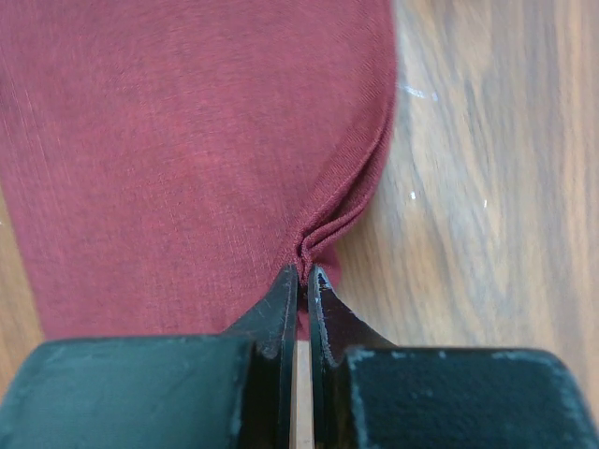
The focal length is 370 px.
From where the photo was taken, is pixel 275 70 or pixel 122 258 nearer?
pixel 275 70

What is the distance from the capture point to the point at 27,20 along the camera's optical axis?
0.221 meters

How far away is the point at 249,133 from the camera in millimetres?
205

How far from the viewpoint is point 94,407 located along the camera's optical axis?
0.030m

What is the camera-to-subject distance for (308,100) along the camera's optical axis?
19.9 cm

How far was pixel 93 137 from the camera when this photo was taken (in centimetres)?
22.3

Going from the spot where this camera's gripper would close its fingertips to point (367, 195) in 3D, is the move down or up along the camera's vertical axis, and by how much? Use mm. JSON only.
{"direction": "up", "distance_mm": 36}

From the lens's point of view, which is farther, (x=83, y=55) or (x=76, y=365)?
(x=83, y=55)

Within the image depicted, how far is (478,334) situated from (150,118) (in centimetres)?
22.5

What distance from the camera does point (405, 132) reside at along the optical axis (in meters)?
0.196

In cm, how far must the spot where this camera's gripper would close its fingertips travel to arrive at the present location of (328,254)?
4.3

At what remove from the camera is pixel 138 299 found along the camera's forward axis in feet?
0.753

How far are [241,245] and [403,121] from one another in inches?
4.44

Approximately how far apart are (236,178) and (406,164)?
0.095m

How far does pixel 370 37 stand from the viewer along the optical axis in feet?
0.626

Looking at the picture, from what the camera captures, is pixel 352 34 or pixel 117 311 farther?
pixel 117 311

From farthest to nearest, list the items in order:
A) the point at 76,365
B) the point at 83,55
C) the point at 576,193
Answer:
the point at 83,55
the point at 576,193
the point at 76,365

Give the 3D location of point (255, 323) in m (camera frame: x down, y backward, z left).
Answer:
(0.022, -0.089, 0.012)

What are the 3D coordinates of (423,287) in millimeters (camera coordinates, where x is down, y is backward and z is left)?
(32, -205, -65)

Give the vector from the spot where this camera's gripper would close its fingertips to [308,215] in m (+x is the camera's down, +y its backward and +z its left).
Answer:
(-0.025, -0.033, -0.002)

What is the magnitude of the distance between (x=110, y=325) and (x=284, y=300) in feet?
0.598

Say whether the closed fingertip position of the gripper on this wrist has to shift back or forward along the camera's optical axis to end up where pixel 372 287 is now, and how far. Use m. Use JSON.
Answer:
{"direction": "forward", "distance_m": 0.060}

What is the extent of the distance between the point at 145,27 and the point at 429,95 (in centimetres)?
16.4

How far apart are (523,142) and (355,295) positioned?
4.72 inches

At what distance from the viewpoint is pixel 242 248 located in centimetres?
21.3

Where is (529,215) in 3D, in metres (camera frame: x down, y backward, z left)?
(-0.008, -0.192, -0.117)

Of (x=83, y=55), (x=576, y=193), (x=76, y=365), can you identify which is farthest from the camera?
(x=83, y=55)
